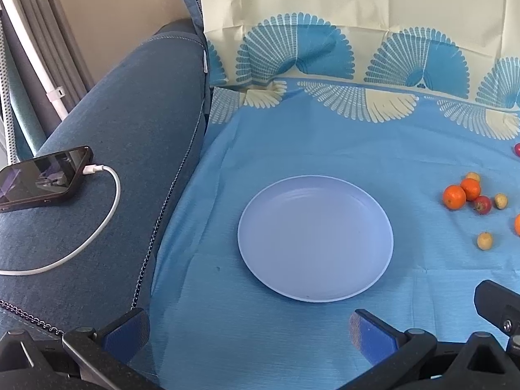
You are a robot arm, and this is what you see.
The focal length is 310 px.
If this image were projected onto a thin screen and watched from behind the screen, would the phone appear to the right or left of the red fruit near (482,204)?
Right.
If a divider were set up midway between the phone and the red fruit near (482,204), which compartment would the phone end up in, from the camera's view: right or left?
Left.
